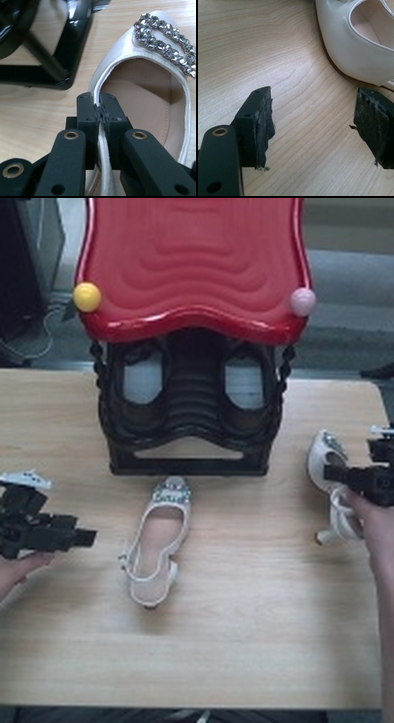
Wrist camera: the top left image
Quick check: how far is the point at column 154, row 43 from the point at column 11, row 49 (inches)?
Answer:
4.5 inches.
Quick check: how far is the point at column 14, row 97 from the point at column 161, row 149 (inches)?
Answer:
9.2 inches.
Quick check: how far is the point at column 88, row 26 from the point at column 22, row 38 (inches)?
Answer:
5.0 inches.
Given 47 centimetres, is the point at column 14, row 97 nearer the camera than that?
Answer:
Yes.
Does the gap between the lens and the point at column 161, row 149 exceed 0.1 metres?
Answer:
No.
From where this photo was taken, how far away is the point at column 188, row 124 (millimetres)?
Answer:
151 millimetres.
